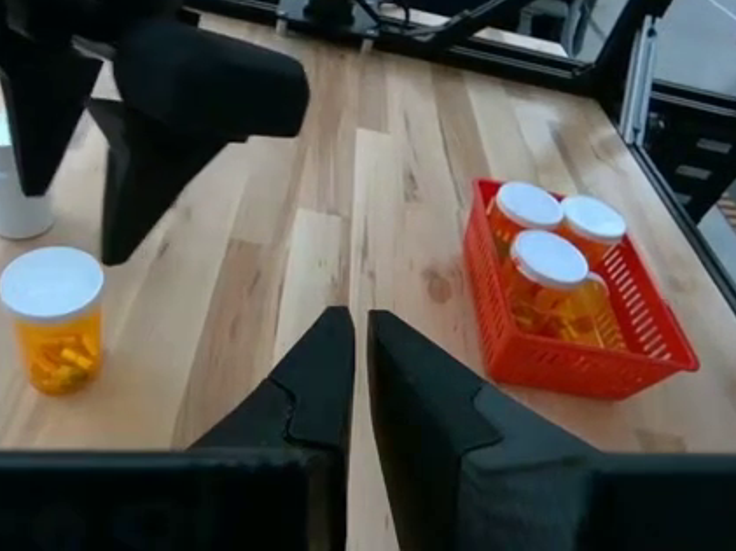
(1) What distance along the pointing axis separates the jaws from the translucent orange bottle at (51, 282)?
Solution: 140 mm
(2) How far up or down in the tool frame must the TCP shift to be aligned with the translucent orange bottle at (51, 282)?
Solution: down: 51 mm
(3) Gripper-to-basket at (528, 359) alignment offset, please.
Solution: right: 114 mm, down: 122 mm
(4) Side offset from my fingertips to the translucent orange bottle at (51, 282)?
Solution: left: 131 mm
